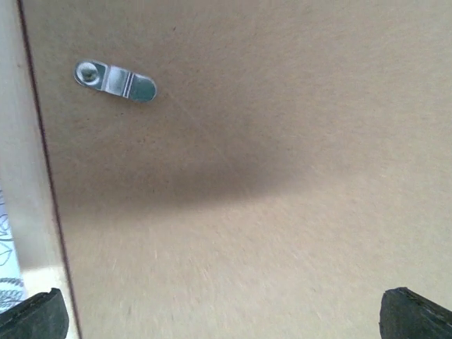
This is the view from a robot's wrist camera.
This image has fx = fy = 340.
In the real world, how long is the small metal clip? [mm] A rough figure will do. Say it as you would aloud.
twenty-nine millimetres

